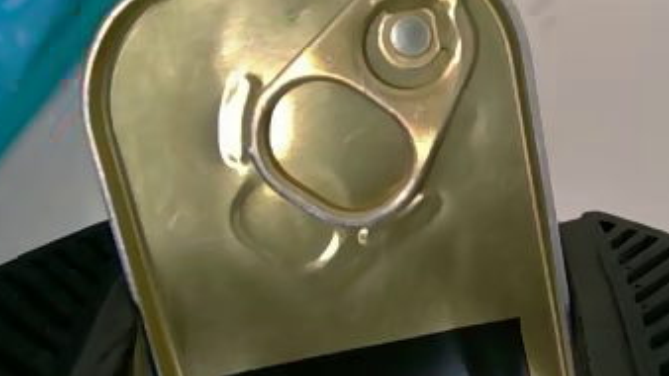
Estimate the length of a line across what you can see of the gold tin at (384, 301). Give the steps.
Real span ≈ 5.4 cm
Edges: (152, 340), (558, 273)
Apparent span = √((558 - 152)² + (340 - 273)²) = 411 px
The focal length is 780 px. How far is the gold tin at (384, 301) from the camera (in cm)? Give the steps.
Distance = focal length · real span / apparent span = 780 · 5.4 / 411 = 10.2 cm
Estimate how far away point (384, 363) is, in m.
0.103
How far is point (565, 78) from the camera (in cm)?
33.0
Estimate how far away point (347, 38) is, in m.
0.098
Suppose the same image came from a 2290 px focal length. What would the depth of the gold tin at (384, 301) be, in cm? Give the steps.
Distance = focal length · real span / apparent span = 2290 · 5.4 / 411 = 30.1 cm
